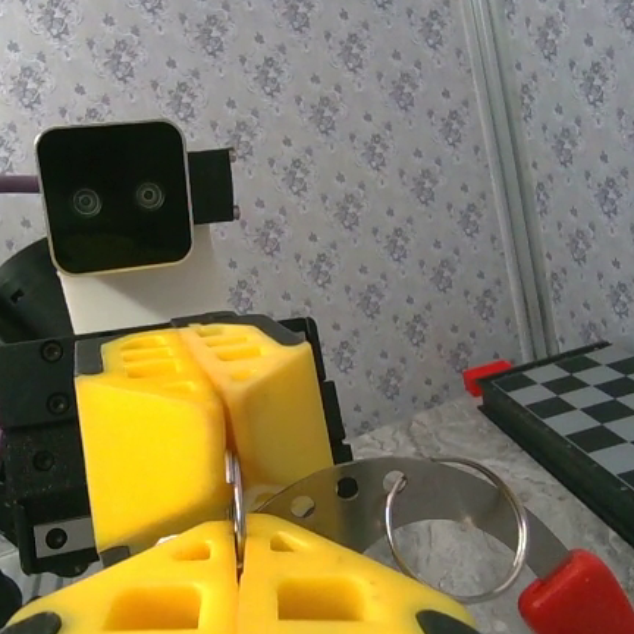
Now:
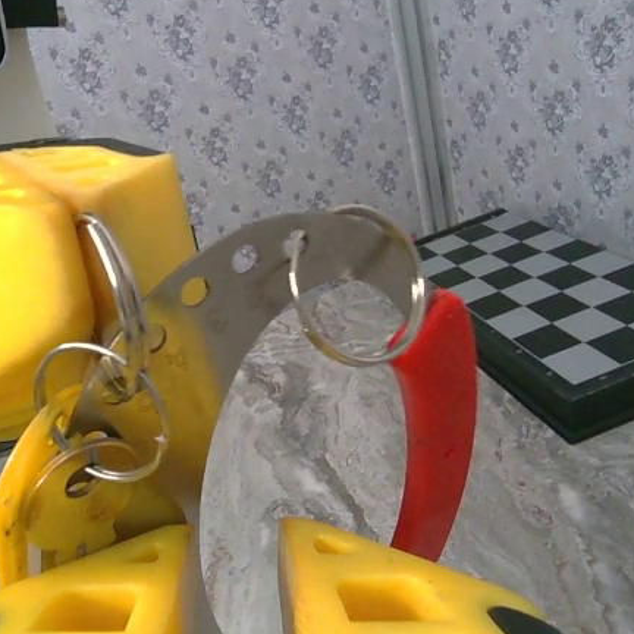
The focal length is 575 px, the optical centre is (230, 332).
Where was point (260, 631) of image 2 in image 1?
out of view
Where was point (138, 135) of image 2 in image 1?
[253, 258]
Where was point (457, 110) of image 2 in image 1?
[556, 246]
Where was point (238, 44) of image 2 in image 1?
[347, 183]
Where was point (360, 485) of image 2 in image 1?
hidden
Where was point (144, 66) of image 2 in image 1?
[262, 200]
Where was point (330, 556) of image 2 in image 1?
on the gripper
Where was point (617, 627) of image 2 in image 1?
out of view
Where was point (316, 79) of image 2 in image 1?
[418, 214]
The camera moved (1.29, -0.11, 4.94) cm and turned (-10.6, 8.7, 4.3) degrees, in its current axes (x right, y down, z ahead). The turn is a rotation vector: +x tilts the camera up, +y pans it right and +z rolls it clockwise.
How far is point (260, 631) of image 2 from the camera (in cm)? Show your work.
Match in image 1: out of view, so can't triangulate
Depth ≈ 38.9 cm
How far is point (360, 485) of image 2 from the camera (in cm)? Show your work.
Match in image 1: hidden, so can't triangulate
Depth ≈ 47.4 cm
